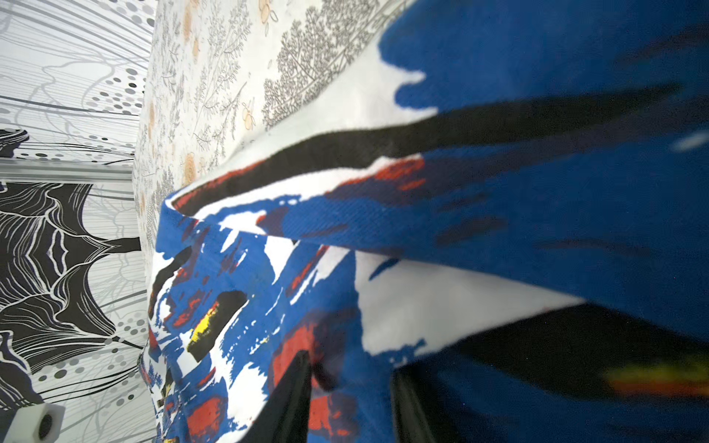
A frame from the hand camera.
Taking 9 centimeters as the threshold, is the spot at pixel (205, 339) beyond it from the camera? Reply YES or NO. YES
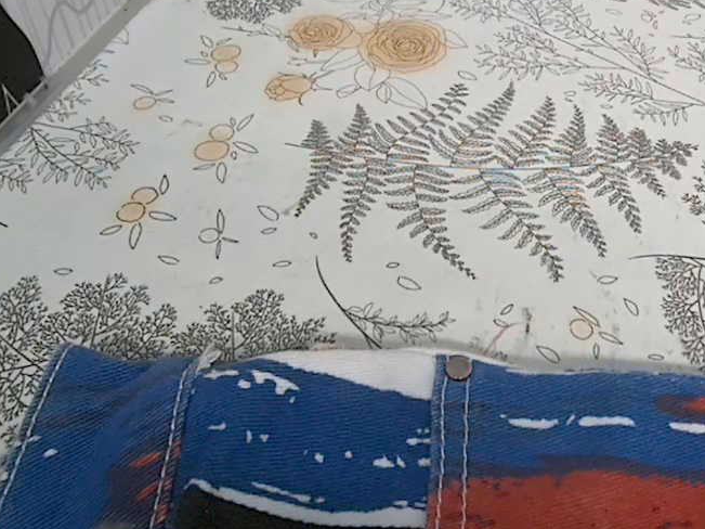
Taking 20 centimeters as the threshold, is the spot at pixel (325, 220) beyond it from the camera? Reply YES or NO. YES
